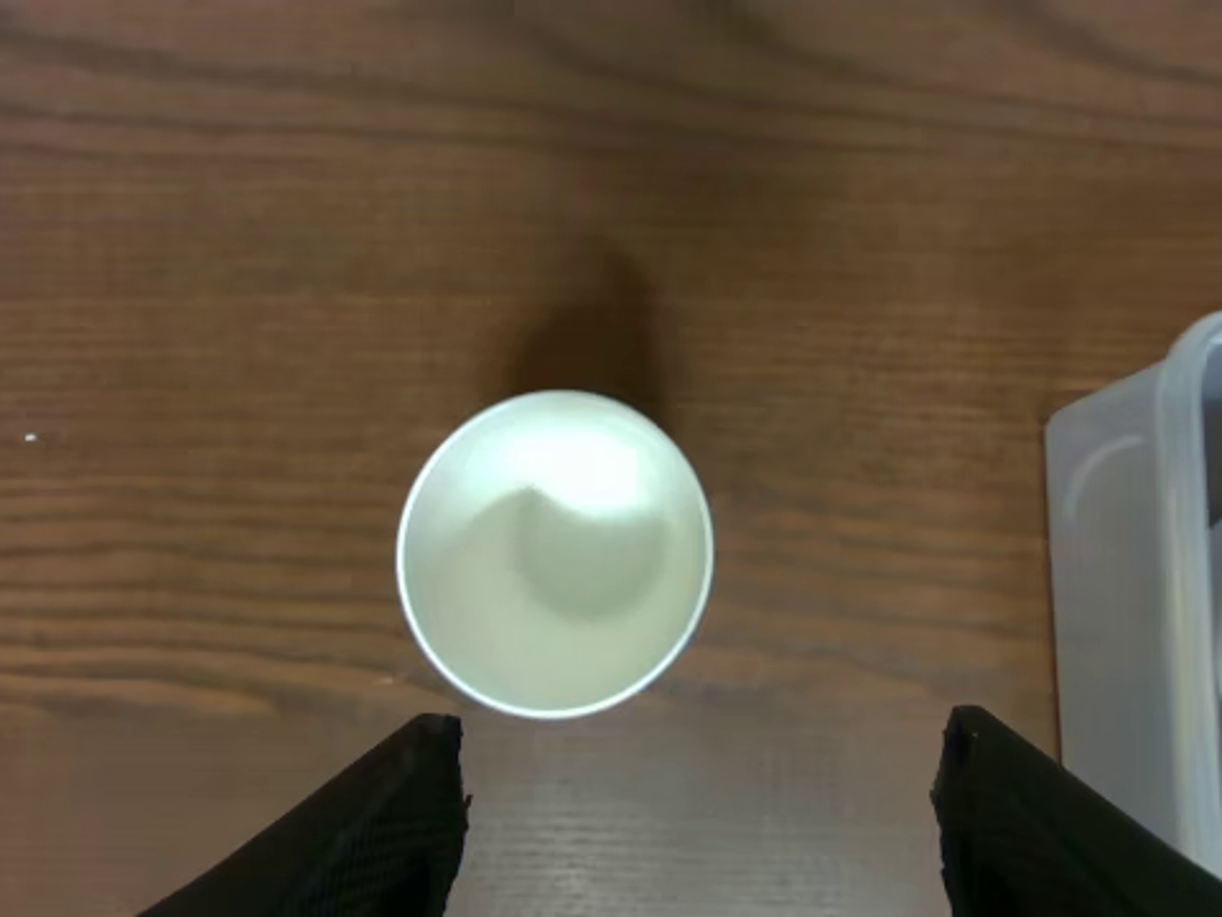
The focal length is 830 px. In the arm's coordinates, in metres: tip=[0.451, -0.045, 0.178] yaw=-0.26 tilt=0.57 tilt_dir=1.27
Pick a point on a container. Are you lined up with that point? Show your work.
Container: at (1154, 462)
Spot straight below the gripper: (664, 651)
Gap right in the picture ≈ 0.119 m
Gap up in the picture ≈ 0.046 m
Picture right, in the arm's axes = (cos(yaw), sin(yaw)) = (cos(-0.26), sin(-0.26)) = (0.966, -0.257)
Picture up, in the arm's axes = (-sin(yaw), cos(yaw)) = (0.257, 0.966)
Move = gap right × picture right + gap up × picture up = 0.119 × (0.966, -0.257) + 0.046 × (0.257, 0.966) = (0.127, 0.014) m
New position = tip + move = (0.451, -0.045) + (0.127, 0.014) = (0.578, -0.031) m
Distance to move = √(0.127² + 0.014²) = 0.128 m
Lined up (within 0.02 m)? 0.128 ≥ 0.02, so no
